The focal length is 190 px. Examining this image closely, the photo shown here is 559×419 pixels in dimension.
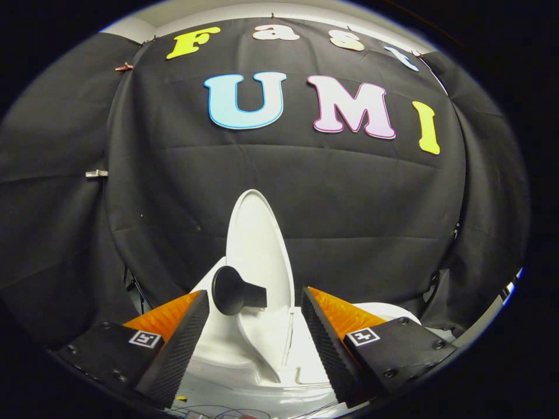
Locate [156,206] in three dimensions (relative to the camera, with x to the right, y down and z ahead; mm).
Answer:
(-523, -18, 695)

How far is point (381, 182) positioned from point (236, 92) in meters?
0.719

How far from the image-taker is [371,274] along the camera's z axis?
0.788 meters

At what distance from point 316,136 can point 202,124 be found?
0.445 meters

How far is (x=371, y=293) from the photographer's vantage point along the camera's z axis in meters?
0.814

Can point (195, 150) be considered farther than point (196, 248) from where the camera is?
No

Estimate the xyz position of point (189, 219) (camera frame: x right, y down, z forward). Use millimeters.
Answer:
(-362, 43, 711)

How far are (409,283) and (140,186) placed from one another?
1478 millimetres

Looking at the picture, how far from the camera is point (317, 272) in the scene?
776 millimetres

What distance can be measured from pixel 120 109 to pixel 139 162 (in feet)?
1.100

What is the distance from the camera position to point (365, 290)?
0.809 meters

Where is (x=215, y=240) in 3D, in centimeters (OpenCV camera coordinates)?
(-25.6, 14.2, 73.2)

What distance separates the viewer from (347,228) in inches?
29.18

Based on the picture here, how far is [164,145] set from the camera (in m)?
0.629

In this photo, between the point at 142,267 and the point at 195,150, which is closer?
the point at 195,150

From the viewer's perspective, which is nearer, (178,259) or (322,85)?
(322,85)

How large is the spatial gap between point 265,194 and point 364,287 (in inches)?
27.29

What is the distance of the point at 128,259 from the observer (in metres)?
0.686

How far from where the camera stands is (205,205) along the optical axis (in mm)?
695

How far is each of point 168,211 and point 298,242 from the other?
0.558 meters

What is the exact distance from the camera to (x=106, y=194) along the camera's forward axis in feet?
1.889
